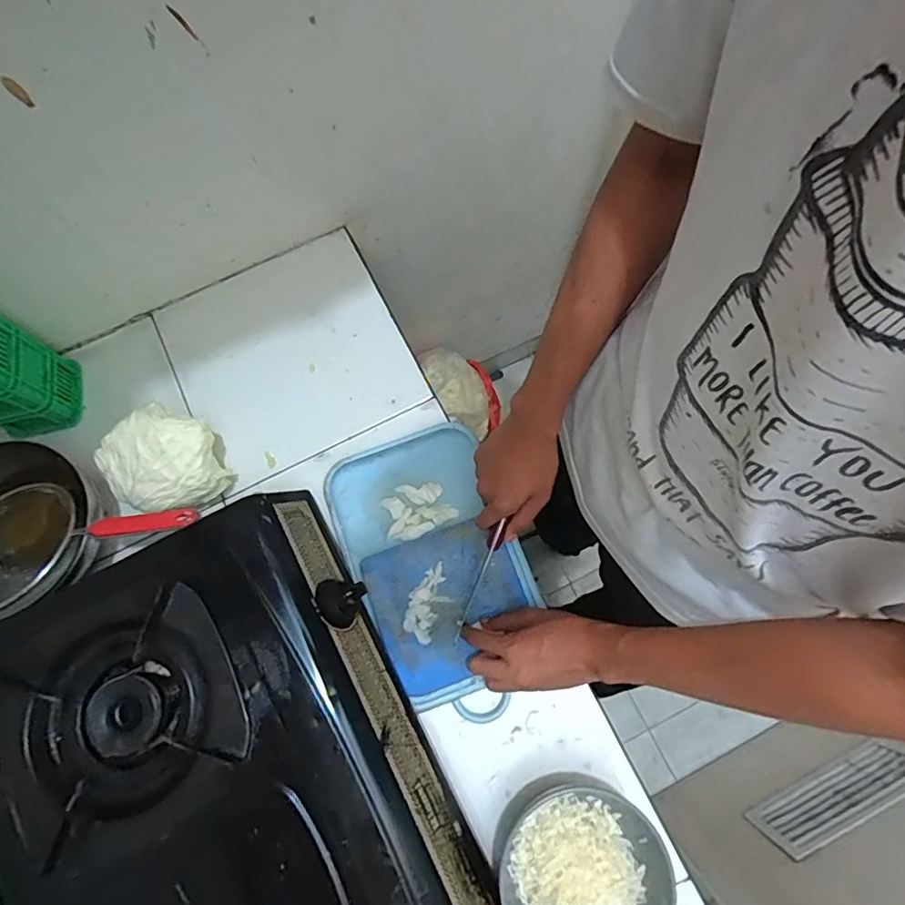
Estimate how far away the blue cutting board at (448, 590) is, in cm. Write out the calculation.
Opposite edges: (422, 535), (480, 688)
Actual size ≈ 19.0 cm
Apparent size = √((480 − 422)² + (688 − 535)²) = 164 px
Focal length ≈ 530 px
Distance = focal length × actual size / apparent size = 530 × 19.0 / 164 = 61.4 cm
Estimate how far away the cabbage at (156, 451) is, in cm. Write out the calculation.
Opposite edges: (93, 459), (225, 460)
Actual size ≈ 15.7 cm
Apparent size = √((225 − 93)² + (460 − 459)²) = 132 px
Distance = focal length × actual size / apparent size = 530 × 15.7 / 132 = 63.0 cm
